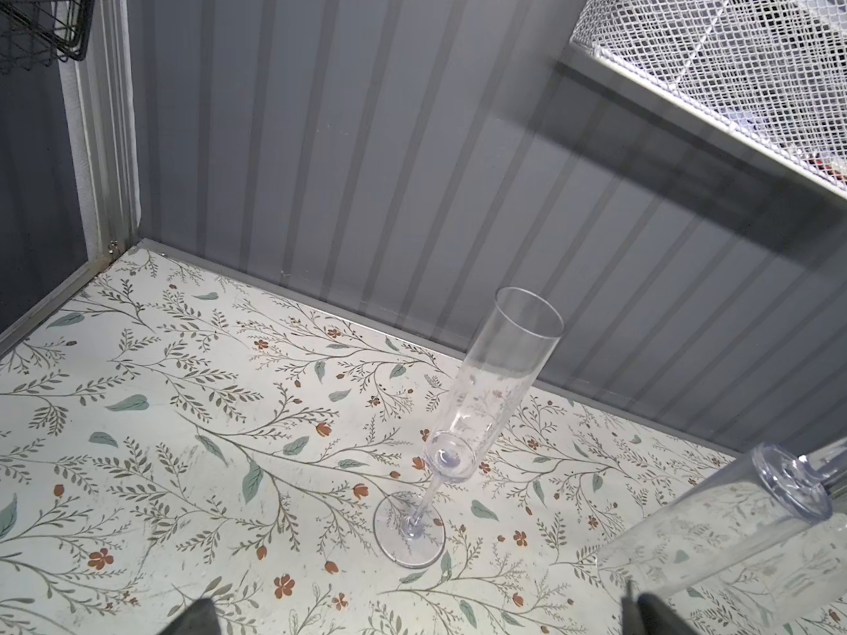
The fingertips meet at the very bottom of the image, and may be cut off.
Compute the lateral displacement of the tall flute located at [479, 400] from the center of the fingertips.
4.0 centimeters right
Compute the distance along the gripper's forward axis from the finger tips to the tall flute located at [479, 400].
around 18.3 centimeters
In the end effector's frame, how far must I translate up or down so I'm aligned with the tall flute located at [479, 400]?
5.4 centimeters down
